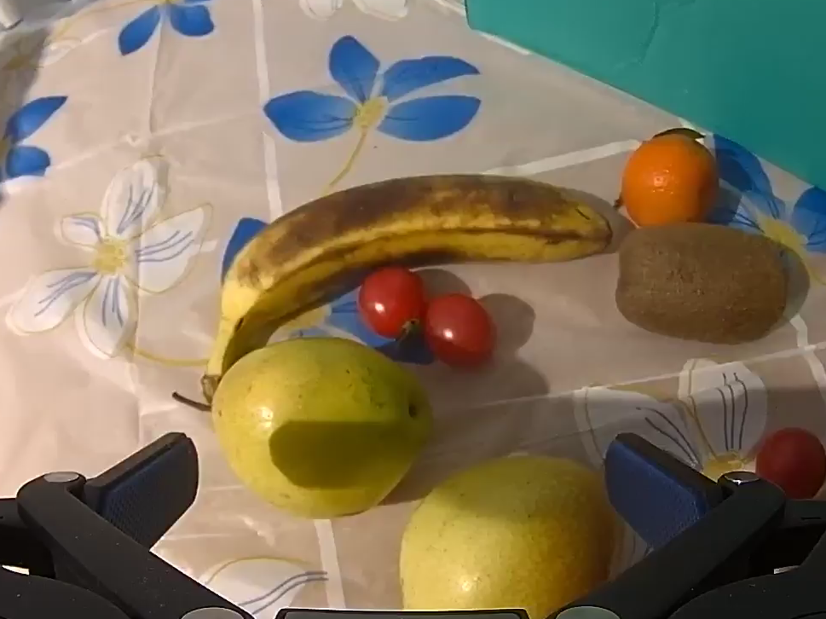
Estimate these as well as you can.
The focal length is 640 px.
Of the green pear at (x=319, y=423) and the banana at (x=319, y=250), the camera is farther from the banana.
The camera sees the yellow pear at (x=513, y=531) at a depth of sixteen centimetres.
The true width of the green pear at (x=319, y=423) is six centimetres.
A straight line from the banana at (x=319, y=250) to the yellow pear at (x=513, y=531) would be thirteen centimetres long.
